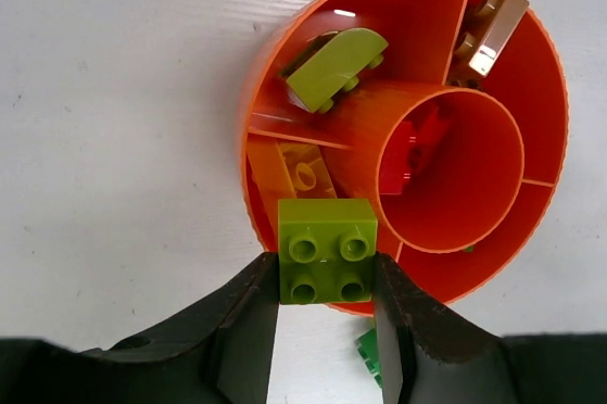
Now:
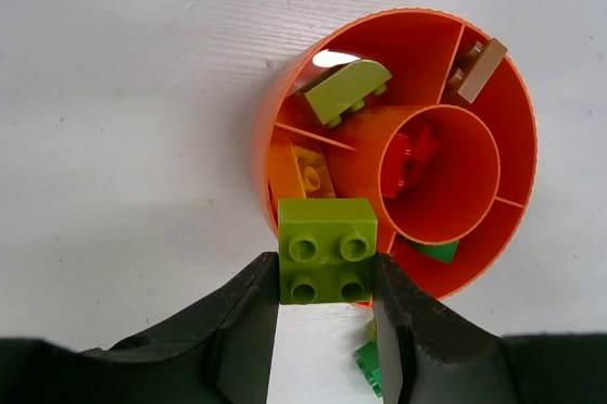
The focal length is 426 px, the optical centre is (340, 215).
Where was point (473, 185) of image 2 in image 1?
[490, 176]
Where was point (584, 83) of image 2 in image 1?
out of view
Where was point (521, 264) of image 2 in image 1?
[539, 246]
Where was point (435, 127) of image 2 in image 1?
[444, 106]
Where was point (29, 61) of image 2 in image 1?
out of view
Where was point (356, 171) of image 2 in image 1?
[351, 161]
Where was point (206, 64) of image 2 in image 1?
[183, 29]
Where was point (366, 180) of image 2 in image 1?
[361, 175]
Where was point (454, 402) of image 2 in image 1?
on the gripper
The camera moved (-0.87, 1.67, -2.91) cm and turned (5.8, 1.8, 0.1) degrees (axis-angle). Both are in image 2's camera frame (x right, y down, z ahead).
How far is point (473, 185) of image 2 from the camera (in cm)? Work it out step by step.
Match in image 1: (490, 176)
Lens distortion: small
With the camera's turn undone = (490, 176) rotated by (-5.8, -1.8, -0.1) degrees = (474, 219)
Shift in y = 219 - 185 = 34 px
Pixels from centre = 219 - 215 = 4 px
Depth = (focal length * move down - pixels from centre * move ahead) / shift = (426 * 1.67 - 4 * (-2.91)) / 34 = (711.42 - (-11.64)) / 34 = 723.06 / 34 = 21.3 cm
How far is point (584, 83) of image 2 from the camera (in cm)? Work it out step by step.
Match in image 1: out of view, so can't triangulate
Estimated depth: about 34.9 cm
